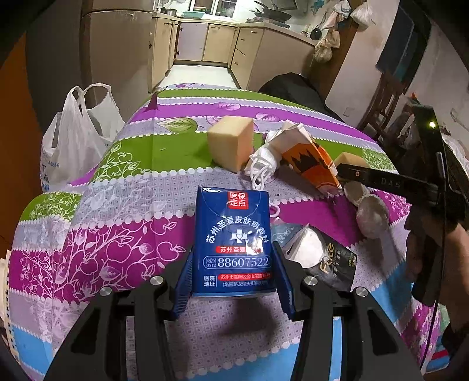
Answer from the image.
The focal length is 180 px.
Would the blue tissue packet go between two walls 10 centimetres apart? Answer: Yes
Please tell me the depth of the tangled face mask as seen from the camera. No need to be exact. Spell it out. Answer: Seventeen centimetres
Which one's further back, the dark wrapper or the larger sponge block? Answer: The larger sponge block
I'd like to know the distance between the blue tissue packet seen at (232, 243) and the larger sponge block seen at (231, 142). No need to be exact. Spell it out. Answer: Nine centimetres
